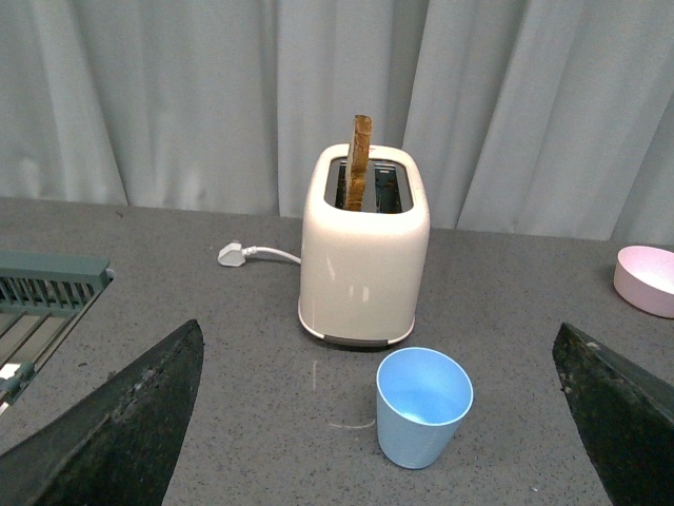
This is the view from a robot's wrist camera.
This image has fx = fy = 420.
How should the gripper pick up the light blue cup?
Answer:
Grip it gently by its sides or rim and keep it upright so it doesn't tip over.
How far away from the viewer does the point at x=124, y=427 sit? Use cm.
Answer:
6.9 centimeters
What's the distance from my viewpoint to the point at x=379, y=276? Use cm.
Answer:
41.9 centimeters
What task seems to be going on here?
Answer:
It looks like bread is being put into or taken out of a toaster.
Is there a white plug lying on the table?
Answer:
Yes, there is.
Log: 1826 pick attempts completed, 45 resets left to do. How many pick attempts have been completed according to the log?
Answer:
The log says 1826 pick attempts have been completed.
